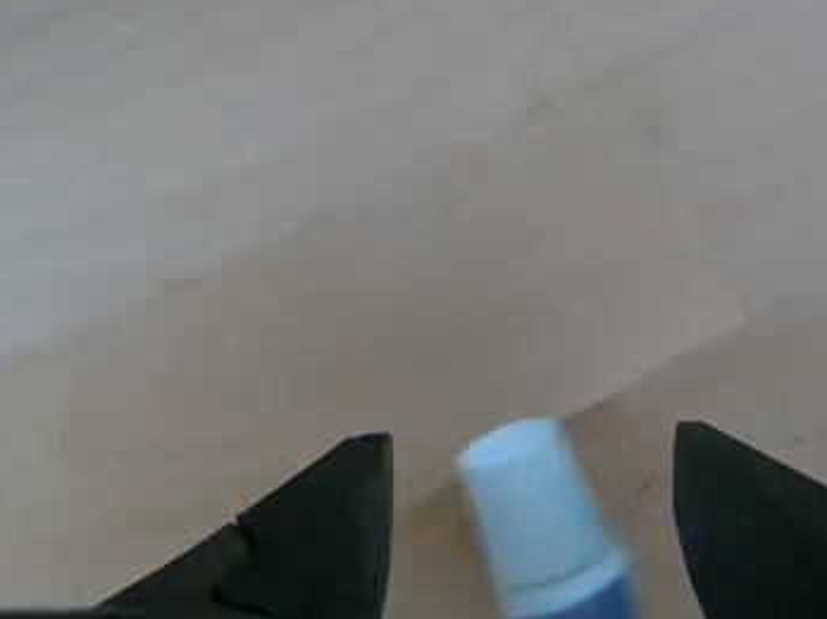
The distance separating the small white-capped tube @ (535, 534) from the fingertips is 1.4 centimetres.
